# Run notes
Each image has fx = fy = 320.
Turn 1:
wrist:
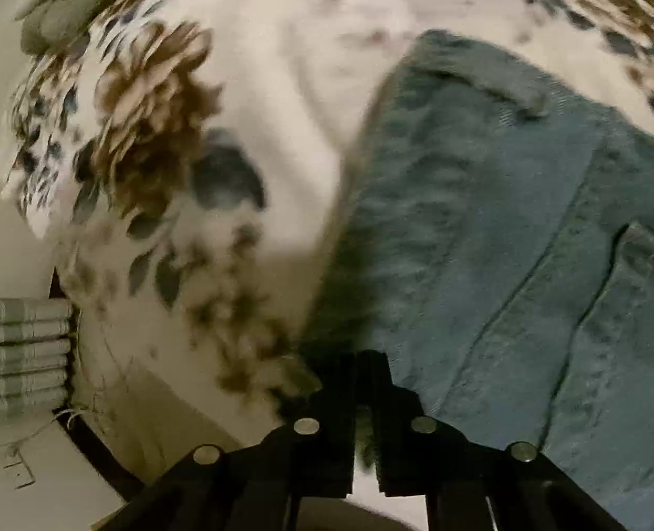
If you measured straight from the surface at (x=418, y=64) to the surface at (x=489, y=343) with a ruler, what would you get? 12.6 centimetres.
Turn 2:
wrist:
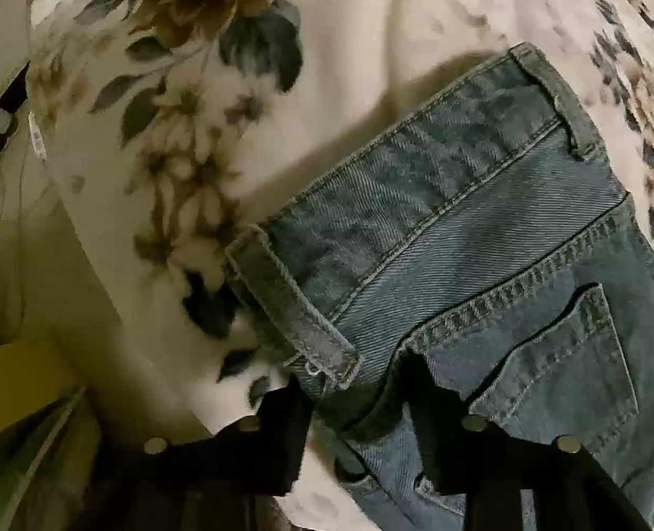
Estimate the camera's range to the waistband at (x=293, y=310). 12.0 centimetres.
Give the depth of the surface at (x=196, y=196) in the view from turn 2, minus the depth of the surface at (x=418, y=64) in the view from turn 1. 5.4 centimetres.
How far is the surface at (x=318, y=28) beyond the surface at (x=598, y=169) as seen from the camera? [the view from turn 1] 3.8 centimetres.
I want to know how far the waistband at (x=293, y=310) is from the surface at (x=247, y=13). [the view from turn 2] 18.8 centimetres.
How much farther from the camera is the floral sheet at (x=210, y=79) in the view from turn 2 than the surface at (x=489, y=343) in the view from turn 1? 3.6 centimetres.
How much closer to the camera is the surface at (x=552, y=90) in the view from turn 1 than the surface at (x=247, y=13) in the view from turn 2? 5.5 centimetres.
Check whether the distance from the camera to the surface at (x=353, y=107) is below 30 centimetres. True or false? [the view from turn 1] True.
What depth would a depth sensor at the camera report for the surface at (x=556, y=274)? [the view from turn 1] 11.6 centimetres.
